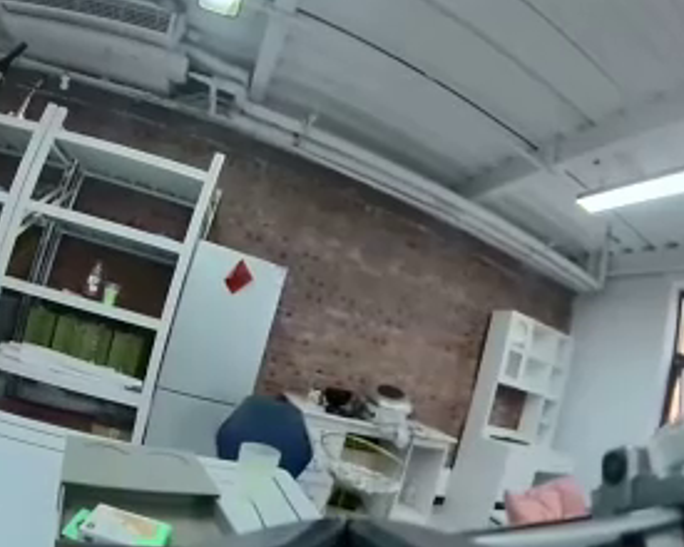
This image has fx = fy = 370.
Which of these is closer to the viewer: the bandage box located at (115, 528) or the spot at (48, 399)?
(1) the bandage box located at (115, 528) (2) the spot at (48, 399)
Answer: 1
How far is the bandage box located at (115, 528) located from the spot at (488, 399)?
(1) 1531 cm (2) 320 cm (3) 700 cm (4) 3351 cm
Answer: 2
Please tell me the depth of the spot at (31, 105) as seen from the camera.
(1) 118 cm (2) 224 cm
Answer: 2
